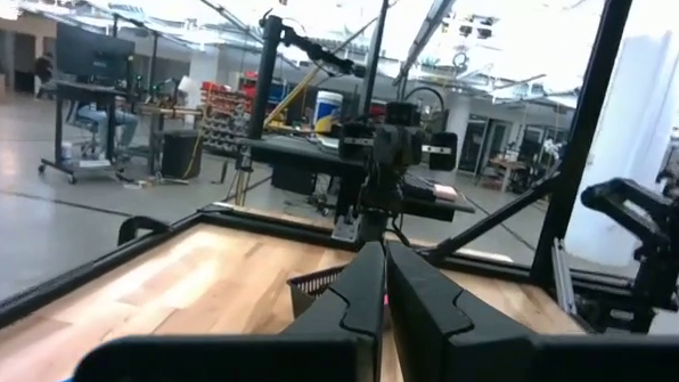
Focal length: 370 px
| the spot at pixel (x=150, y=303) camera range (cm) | 45.1 |
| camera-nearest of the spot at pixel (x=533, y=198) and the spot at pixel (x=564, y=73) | spot at pixel (x=533, y=198) |
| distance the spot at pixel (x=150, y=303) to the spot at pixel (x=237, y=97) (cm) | 346.2 |
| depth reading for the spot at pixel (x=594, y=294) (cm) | 74.8 |
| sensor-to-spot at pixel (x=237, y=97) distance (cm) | 365.7 |
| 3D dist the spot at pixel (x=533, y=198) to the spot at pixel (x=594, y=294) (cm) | 25.0 |
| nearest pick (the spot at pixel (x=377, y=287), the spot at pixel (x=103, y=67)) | spot at pixel (x=377, y=287) |
